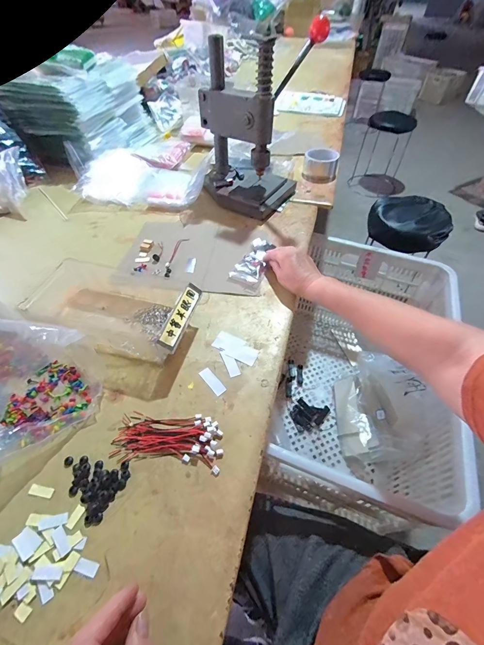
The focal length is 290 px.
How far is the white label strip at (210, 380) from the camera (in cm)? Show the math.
Opposite edges: (202, 370), (222, 394)
Physical size ≈ 4.6 cm
Apparent size = √((222 − 202)² + (394 − 370)²) = 31 px
Distance = focal length × physical size ÷ apparent size = 290 × 4.6 ÷ 31 = 43.0 cm
